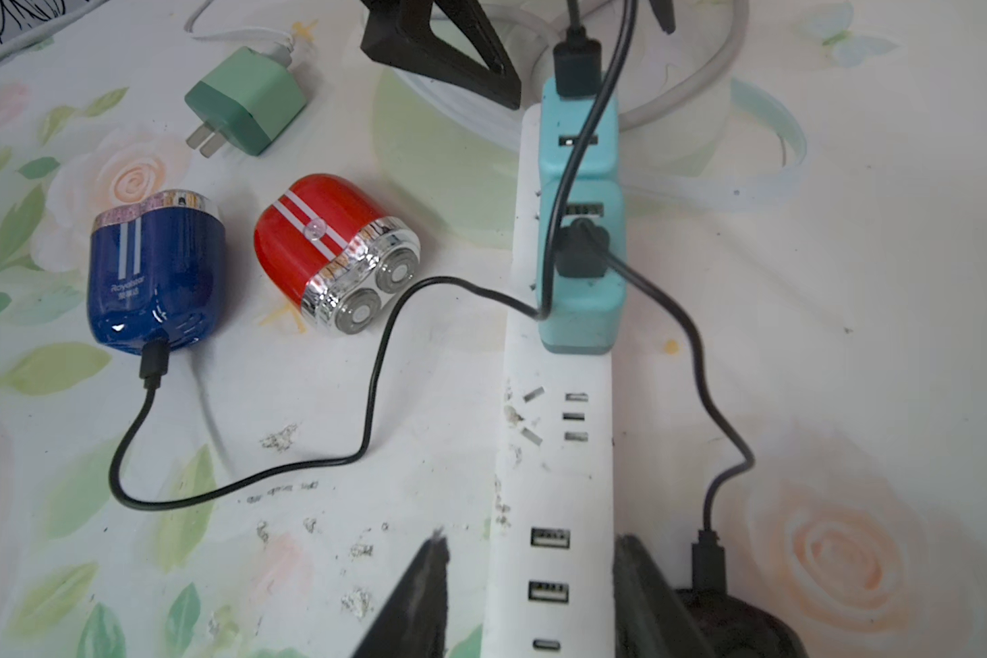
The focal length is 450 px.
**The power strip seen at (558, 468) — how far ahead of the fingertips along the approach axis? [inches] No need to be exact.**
Roughly 2in.

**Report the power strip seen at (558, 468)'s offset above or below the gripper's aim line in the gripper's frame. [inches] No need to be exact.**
The TCP, moving up or down in gripper coordinates to center on the power strip seen at (558, 468), needs to go 1in down.

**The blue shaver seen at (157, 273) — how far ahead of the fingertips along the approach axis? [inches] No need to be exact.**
Roughly 5in.

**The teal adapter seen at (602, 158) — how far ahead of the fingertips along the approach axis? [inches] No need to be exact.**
Roughly 3in.

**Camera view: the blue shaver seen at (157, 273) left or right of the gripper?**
left

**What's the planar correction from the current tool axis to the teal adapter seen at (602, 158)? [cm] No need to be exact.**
It's 2cm right and 6cm up in the gripper's frame.

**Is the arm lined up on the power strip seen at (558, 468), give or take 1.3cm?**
no

